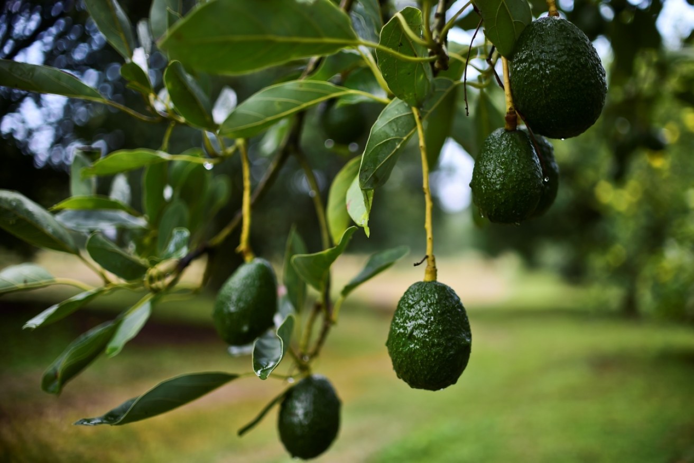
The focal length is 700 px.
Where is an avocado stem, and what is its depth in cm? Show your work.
Location: (427, 199)
Endpoints: (418, 109), (433, 279)
Size in pixels = √((433 − 418)² + (279 − 109)²) = 171 px
Real size ≈ 13.7 cm
Distance = focal length × real size ÷ size in pixels = 700 × 13.7 ÷ 171 = 56.1 cm
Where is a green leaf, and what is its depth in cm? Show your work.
Location: (162, 398)
Endpoints: (75, 423), (237, 374)
Size in pixels = √((237 − 75)² + (423 − 374)²) = 169 px
Real size ≈ 16.3 cm
Distance = focal length × real size ÷ size in pixels = 700 × 16.3 ÷ 169 = 67.5 cm
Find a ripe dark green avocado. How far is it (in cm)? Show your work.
Location: (556, 79)
Endpoints: (544, 17), (569, 136)
Size in pixels = √((569 − 544)² + (136 − 17)²) = 122 px
Real size ≈ 9.2 cm
Distance = focal length × real size ÷ size in pixels = 700 × 9.2 ÷ 122 = 52.8 cm
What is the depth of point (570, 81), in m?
0.520
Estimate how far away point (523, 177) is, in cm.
53.8
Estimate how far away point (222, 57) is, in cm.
44.7
